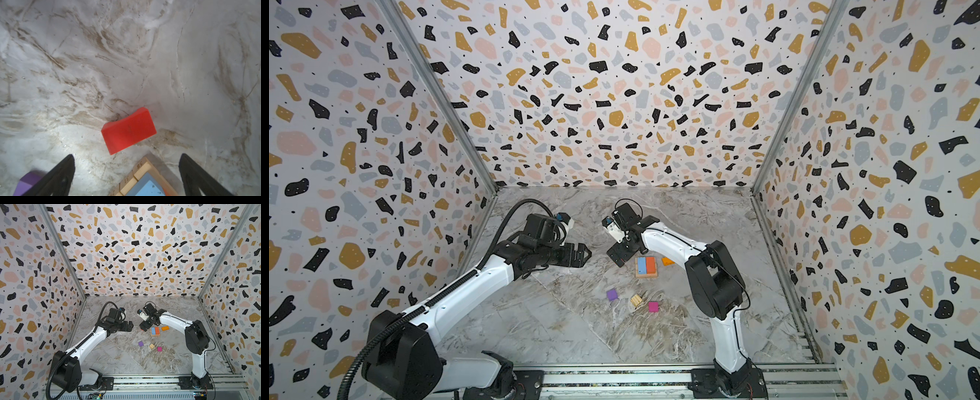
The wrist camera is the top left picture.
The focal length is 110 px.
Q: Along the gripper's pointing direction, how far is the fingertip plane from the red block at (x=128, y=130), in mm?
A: around 38 millimetres
